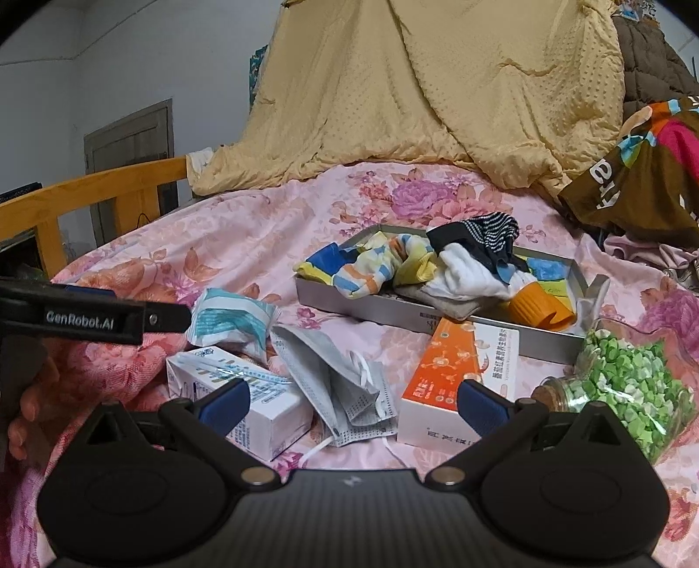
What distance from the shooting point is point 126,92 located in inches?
46.74

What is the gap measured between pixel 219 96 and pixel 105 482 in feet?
5.061

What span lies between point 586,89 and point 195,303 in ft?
2.858

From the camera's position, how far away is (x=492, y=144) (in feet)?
2.017

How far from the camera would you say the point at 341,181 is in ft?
2.183

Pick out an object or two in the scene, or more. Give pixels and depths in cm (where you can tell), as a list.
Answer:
- wooden bed rail [97, 192]: 42.0 cm
- grey face mask [337, 380]
- teal-white soft packet [231, 316]: 26.4 cm
- brown garment [645, 182]
- yellow blanket [437, 96]: 72.7 cm
- orange-white box [459, 380]

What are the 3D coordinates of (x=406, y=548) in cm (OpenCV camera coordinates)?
(0.8, 3.7, 3.8)

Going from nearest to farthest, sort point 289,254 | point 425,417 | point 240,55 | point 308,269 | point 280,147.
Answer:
point 425,417 < point 308,269 < point 289,254 < point 280,147 < point 240,55

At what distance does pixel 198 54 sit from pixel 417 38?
1.028 m

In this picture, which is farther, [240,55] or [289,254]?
[240,55]

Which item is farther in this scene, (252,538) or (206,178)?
(206,178)

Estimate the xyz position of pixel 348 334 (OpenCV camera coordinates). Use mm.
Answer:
(-5, 30, 323)

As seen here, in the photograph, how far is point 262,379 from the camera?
0.219m

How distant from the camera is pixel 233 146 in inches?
31.11

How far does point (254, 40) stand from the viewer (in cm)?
98.2

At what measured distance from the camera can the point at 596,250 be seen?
446 mm

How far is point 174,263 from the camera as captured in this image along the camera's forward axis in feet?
1.050

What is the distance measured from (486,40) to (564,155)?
1.707ft
